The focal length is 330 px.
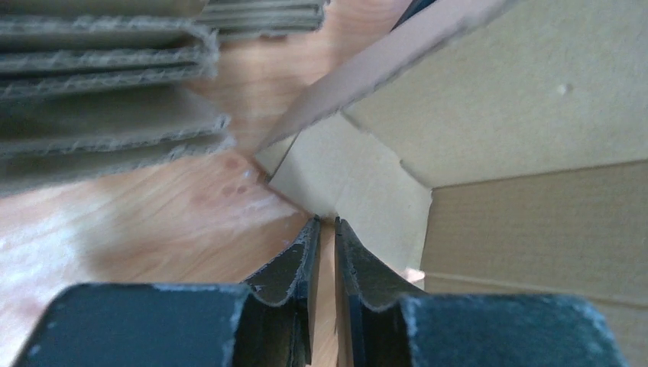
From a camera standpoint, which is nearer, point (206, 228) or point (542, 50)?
point (542, 50)

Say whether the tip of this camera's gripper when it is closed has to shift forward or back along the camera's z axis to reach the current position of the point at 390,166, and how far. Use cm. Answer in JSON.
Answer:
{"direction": "forward", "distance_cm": 2.2}

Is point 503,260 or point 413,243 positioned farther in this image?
point 413,243

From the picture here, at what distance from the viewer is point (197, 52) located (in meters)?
0.065

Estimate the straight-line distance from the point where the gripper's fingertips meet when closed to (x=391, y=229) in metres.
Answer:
0.040

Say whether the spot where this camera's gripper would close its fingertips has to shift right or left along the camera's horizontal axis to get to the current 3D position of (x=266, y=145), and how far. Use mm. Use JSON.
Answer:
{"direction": "left", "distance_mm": 25}

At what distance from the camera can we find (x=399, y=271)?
173mm

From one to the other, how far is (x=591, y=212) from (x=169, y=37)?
15.1cm

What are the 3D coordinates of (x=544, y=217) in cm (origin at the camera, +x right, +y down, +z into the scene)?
(9.1, 1.3, 13.9)

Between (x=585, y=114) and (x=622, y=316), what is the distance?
0.071 m

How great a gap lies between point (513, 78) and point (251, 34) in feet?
0.301

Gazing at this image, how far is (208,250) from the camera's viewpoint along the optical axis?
12.9 cm

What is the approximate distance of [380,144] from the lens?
168 mm

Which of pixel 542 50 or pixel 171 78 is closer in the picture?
pixel 171 78

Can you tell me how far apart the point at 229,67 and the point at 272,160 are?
42 mm

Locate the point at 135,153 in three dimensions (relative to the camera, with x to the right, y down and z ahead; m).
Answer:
(-0.042, -0.007, 0.070)

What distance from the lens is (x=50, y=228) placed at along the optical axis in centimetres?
10.5

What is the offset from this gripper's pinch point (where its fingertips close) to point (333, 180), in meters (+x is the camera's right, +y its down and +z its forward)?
(0.003, -0.020, 0.005)

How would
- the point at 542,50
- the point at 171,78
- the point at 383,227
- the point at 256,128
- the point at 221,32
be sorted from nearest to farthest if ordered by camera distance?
the point at 171,78 → the point at 542,50 → the point at 221,32 → the point at 256,128 → the point at 383,227

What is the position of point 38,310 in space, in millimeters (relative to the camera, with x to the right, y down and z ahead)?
(-92, 39, 103)

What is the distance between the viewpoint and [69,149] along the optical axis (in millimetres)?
63

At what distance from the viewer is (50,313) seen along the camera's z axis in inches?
1.29

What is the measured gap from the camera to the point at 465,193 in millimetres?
172

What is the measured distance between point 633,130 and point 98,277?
18.5cm

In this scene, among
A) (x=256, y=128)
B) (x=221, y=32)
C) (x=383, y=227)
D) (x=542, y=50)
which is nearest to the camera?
(x=542, y=50)

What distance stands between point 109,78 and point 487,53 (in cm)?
9.8

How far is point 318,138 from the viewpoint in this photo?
0.151 metres
